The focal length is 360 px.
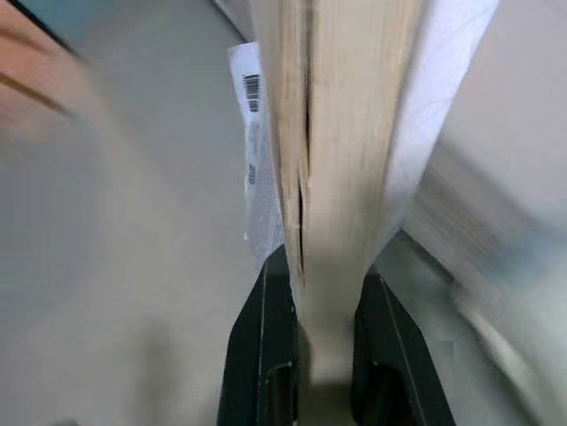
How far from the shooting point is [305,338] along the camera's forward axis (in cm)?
7.2

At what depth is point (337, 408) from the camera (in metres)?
0.076

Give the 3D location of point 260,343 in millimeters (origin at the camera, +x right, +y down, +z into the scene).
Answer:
(-4, 24, 64)

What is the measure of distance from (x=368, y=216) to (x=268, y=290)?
0.083 feet

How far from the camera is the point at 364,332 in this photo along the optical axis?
0.067 meters

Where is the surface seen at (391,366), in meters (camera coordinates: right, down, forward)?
(0.019, 0.028, 0.063)

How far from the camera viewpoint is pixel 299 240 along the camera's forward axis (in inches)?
2.56

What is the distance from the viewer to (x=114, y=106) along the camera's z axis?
0.873 metres

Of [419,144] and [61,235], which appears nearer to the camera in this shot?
[419,144]

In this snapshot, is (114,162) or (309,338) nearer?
(309,338)

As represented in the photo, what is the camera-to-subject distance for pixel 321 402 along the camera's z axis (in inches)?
2.97

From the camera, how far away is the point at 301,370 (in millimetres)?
75

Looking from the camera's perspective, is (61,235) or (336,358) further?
(61,235)

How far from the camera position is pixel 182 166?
31.90 inches

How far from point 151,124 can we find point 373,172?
0.869 meters

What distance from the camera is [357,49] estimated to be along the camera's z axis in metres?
0.055

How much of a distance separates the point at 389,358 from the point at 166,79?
0.941 metres

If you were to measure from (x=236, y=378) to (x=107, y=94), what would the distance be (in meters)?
0.982

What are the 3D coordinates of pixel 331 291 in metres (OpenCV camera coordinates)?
(0.009, 0.016, 0.068)

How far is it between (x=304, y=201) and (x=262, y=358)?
0.093ft

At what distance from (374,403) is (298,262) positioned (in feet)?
0.101
